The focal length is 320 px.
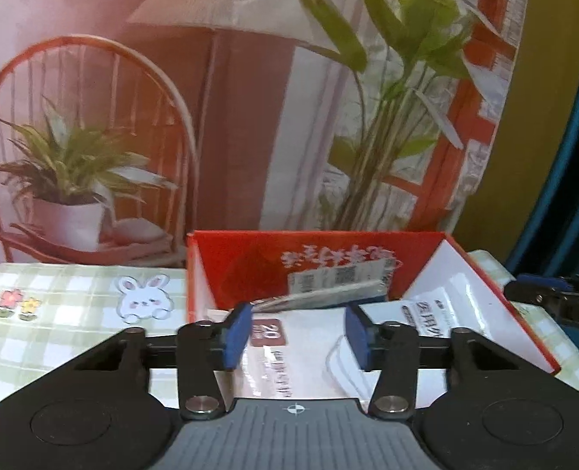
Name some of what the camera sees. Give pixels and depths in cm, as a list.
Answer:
- red box (496, 308): 27.2 cm
- green checked cloth (65, 308): 32.0 cm
- white mask pack (302, 355): 22.5 cm
- smaller labelled packet (337, 286): 35.2 cm

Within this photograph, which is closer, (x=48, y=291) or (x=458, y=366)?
(x=458, y=366)

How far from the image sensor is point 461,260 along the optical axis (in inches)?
13.06

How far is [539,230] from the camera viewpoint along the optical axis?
60.9 centimetres

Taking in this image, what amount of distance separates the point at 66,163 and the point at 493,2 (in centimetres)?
73.9

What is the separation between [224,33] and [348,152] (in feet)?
0.87

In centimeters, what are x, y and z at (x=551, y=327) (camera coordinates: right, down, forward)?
(47.5, 17.2, 41.2)

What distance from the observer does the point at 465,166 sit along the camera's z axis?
1.670 feet

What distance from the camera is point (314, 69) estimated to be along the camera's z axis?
393mm

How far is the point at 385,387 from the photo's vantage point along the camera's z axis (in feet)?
0.22

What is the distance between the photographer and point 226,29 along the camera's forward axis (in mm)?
334

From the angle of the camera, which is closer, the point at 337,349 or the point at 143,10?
the point at 337,349

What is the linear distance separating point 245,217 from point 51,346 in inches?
14.22

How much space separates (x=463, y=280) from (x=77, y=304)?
1.544 feet

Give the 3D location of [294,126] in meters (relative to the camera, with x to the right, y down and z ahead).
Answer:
(0.007, -0.159, 0.443)

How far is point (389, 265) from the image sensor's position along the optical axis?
0.36 meters

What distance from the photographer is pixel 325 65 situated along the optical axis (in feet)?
1.28

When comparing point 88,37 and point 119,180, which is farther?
point 119,180
